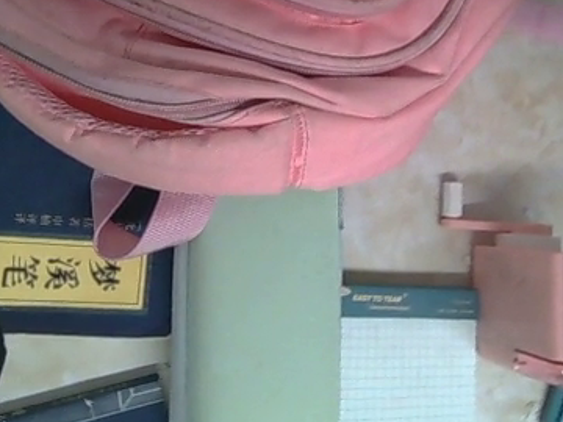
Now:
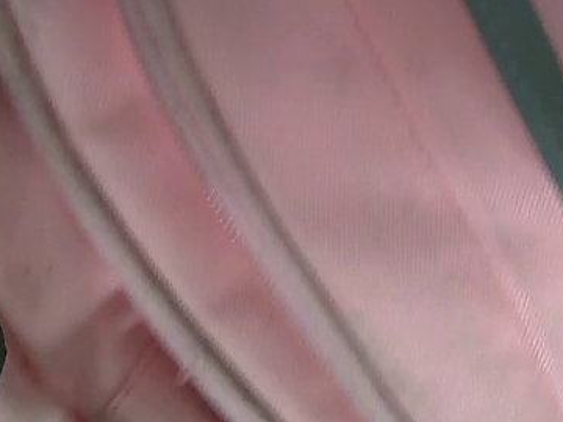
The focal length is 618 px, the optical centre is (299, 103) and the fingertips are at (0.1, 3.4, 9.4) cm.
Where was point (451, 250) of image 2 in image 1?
out of view
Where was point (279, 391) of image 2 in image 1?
[204, 7]
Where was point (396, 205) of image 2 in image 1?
out of view
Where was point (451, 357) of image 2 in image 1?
out of view
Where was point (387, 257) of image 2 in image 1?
out of view
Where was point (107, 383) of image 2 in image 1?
[120, 45]
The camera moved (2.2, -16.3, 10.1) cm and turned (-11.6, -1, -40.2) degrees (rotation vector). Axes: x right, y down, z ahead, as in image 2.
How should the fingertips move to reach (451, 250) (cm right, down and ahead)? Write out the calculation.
Same point in image 1: out of view, so can't triangulate
Depth by eye ≈ 11.8 cm
Right of the camera = (x − centre x) × depth / focal length = (451 − 299) × 11.8 / 618 = 2.9 cm
Down from the camera = (y − centre y) × depth / focal length = (250 − 103) × 11.8 / 618 = 2.8 cm
From the fingertips = (right, down, depth) − fingertips = (2.9, 2.8, 11.8) − (0.1, 3.4, 9.4) = (2.8, -0.6, 2.4) cm
Would closing now pinch that exact spot? no
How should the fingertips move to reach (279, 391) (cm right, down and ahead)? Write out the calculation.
Same point in image 1: (204, 7)
Lens distortion: small
With the camera's turn undone = (204, 7) rotated by (11.6, 1, 40.2) degrees = (342, -155)
Parallax in y = -155 − 391 = -546 px
Pixels from centre = -155 − 103 = -258 px
Depth = (focal length × move down − pixels from centre × move ahead) / parallax = (618 × (-16.3) − (-258) × 10.1) / (-546) = (-10073.4 − (-2605.8)) / (-546) = -7467.6 / (-546) = 13.7 cm
Right of the camera = (x − centre x) × depth / focal length = (279 − 299) × 13.7 / 618 = -0.4 cm
Down from the camera = (y − centre y) × depth / focal length = (391 − 103) × 13.7 / 618 = 6.4 cm
From the fingertips = (right, down, depth) − fingertips = (-0.4, 6.4, 13.7) − (0.1, 3.4, 9.4) = (-0.5, 3.0, 4.3) cm
Would closing now pinch that exact spot? no
